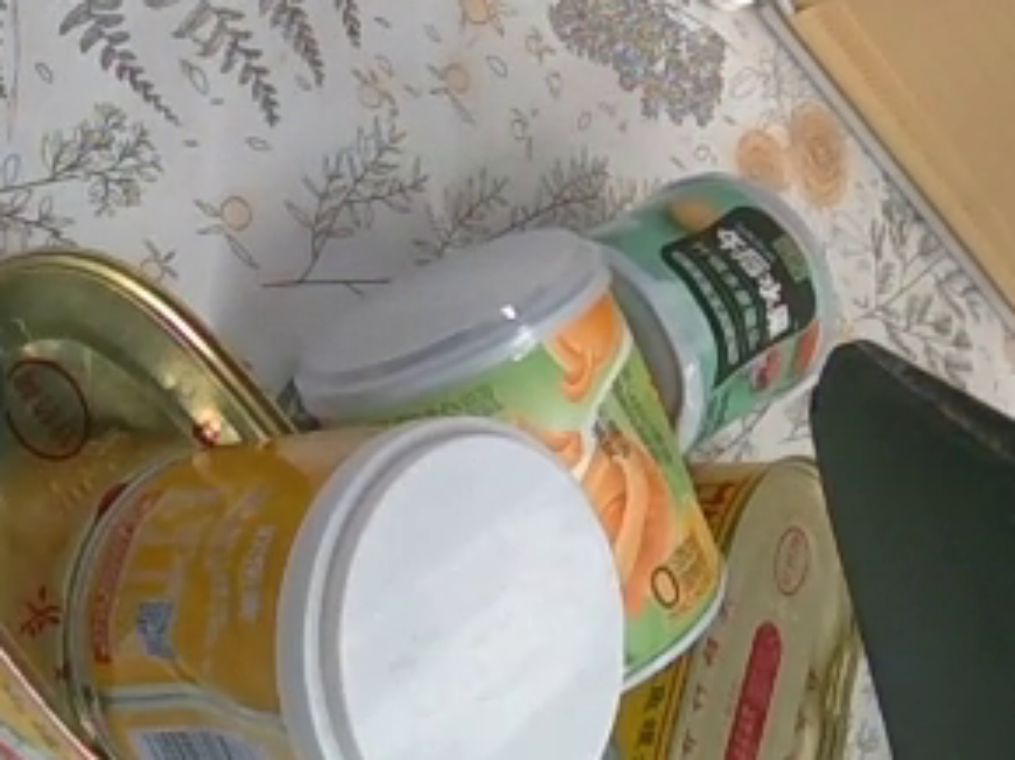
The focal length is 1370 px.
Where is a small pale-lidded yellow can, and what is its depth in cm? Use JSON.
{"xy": [341, 635], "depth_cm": 18.5}
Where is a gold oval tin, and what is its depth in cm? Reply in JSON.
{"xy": [110, 362], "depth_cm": 25.2}
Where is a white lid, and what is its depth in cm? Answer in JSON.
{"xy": [453, 625], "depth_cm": 19.8}
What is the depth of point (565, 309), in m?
0.29
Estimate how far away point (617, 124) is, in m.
0.43
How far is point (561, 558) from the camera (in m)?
0.22
